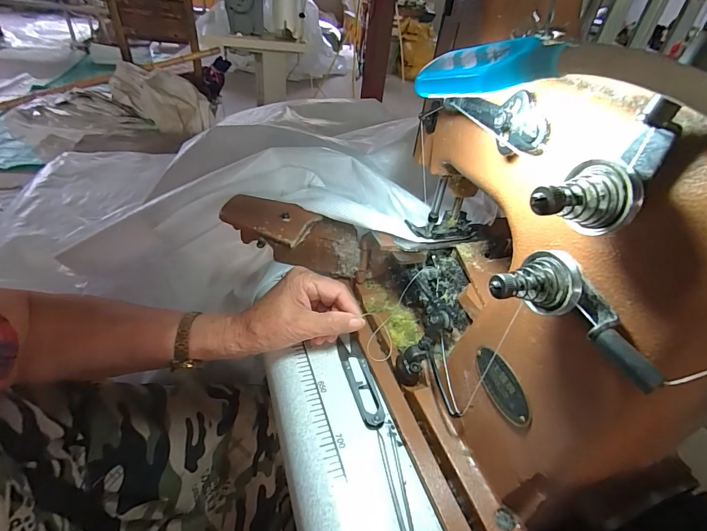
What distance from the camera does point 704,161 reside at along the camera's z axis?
0.444 feet

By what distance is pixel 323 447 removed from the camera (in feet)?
0.960

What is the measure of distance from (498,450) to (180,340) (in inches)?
10.89

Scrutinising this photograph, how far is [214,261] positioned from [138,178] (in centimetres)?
83.0

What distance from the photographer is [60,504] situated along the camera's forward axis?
33.6cm

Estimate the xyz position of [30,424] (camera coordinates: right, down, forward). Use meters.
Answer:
(-0.303, 0.149, 0.350)

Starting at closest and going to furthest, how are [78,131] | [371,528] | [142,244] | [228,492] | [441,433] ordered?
[371,528] → [441,433] → [142,244] → [228,492] → [78,131]

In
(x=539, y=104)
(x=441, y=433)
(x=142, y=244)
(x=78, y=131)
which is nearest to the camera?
(x=539, y=104)

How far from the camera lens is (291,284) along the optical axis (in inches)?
13.37

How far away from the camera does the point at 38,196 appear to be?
3.189 ft

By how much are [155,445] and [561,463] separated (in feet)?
1.428

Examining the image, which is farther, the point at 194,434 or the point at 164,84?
the point at 164,84

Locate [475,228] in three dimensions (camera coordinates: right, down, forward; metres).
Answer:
(0.122, -0.037, 0.373)

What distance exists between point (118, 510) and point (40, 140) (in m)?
1.702

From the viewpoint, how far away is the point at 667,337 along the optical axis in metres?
0.152

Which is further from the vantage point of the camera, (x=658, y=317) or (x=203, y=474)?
(x=203, y=474)

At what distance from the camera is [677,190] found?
0.142 meters

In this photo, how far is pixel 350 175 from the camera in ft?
1.360

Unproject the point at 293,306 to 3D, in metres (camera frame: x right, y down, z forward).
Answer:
(-0.054, 0.036, 0.336)

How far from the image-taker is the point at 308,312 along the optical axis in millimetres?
338

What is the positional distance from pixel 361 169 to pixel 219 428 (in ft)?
1.213

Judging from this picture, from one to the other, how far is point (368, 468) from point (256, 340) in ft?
0.456

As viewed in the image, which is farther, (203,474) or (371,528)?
(203,474)
